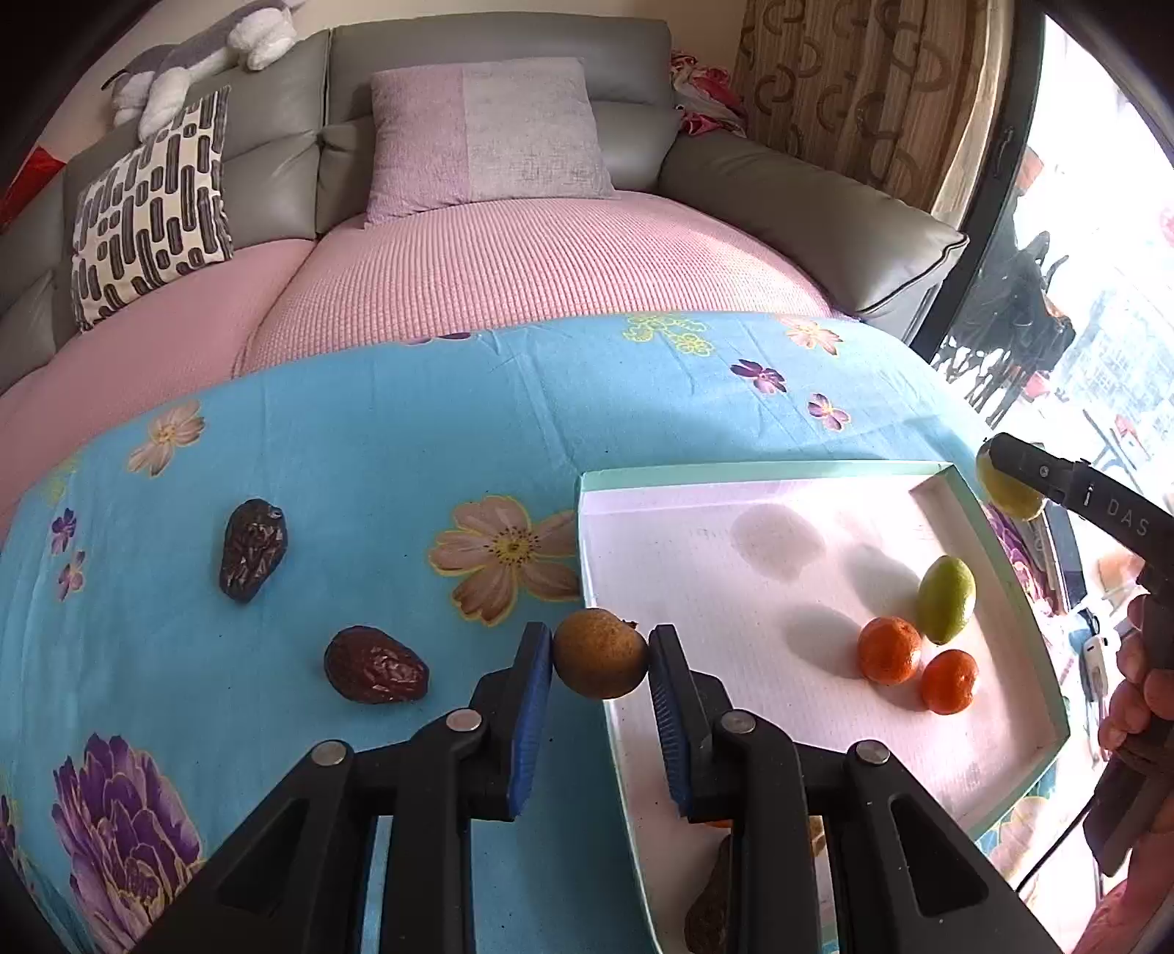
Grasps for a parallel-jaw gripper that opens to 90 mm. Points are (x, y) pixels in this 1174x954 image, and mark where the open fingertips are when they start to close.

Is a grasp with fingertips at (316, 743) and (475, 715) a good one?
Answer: No

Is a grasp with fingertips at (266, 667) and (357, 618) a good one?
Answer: No

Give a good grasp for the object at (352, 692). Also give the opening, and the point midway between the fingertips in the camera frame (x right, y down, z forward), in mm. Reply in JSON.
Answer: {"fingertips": [[381, 731], [383, 616]], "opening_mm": 53, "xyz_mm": [-92, 66, 170]}

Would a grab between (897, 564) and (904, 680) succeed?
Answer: No

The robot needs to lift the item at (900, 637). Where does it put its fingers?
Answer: [[852, 612], [898, 706]]

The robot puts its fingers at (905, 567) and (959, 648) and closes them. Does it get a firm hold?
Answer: Yes

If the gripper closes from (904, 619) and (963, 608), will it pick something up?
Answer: Yes

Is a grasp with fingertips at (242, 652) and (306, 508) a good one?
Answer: No

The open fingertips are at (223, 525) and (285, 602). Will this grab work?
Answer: Yes

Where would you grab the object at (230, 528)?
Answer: [[223, 611], [276, 505]]

